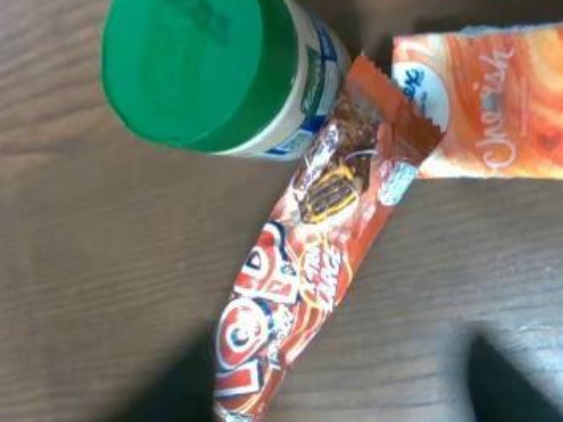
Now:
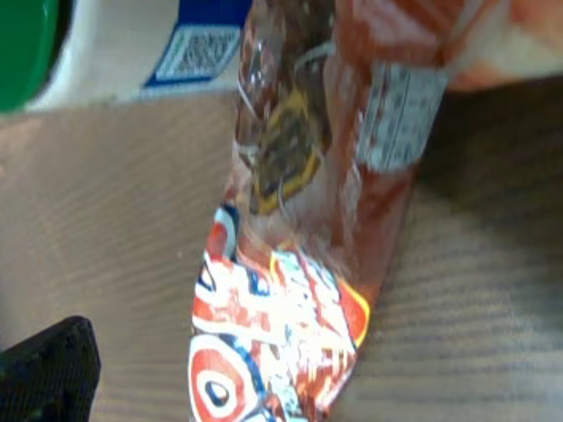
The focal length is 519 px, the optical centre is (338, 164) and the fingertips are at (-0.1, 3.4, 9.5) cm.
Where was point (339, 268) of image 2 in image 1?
[348, 253]
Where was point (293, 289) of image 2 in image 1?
[308, 270]
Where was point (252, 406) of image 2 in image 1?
[257, 347]
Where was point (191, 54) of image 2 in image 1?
[292, 141]
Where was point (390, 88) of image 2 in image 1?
[399, 171]
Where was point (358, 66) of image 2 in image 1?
[390, 160]
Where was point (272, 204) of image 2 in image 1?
[320, 218]
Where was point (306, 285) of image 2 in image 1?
[316, 268]
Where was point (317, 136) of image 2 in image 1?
[359, 186]
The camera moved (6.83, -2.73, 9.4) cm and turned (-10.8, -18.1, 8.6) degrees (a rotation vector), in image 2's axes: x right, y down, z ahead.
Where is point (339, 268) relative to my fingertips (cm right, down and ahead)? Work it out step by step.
Same point in image 1: (348, 253)
Lens distortion: small
Without the rotation = (348, 253) rotated by (10.8, 18.1, -8.6) degrees = (524, 141)
Parallax in x = 524 - 339 = 185 px
Pixels from centre = 524 - 338 = 186 px
Depth = (focal length * move right - pixels from centre * move ahead) / parallax = (519 * 6.83 - 186 * 9.4) / 185 = (3544.77 - 1748.4) / 185 = 1796.37 / 185 = 9.7 cm
Right of the camera = (x - centre x) * depth / focal length = (339 - 338) * 9.7 / 519 = 0.0 cm
Down from the camera = (y - centre y) * depth / focal length = (268 - 164) * 9.7 / 519 = 1.9 cm
Offset = (right, down, depth) - fingertips = (0.0, 1.9, 9.7) - (-0.1, 3.4, 9.5) = (0.1, -1.5, 0.2) cm
Would closing now pinch that exact spot? maybe
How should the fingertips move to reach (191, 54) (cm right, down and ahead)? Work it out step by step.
Same point in image 1: (292, 141)
Lens distortion: small
Without the rotation = (292, 141) rotated by (10.8, 18.1, -8.6) degrees = (448, 34)
Parallax in x = 448 - 191 = 257 px
Pixels from centre = 448 - 338 = 110 px
Depth = (focal length * move right - pixels from centre * move ahead) / parallax = (519 * 6.83 - 110 * 9.4) / 257 = (3544.77 - 1034) / 257 = 2510.77 / 257 = 9.8 cm
Right of the camera = (x - centre x) * depth / focal length = (191 - 338) * 9.8 / 519 = -2.8 cm
Down from the camera = (y - centre y) * depth / focal length = (54 - 164) * 9.8 / 519 = -2.1 cm
Offset = (right, down, depth) - fingertips = (-2.8, -2.1, 9.8) - (-0.1, 3.4, 9.5) = (-2.7, -5.5, 0.3) cm
Would closing now pinch that exact spot? no
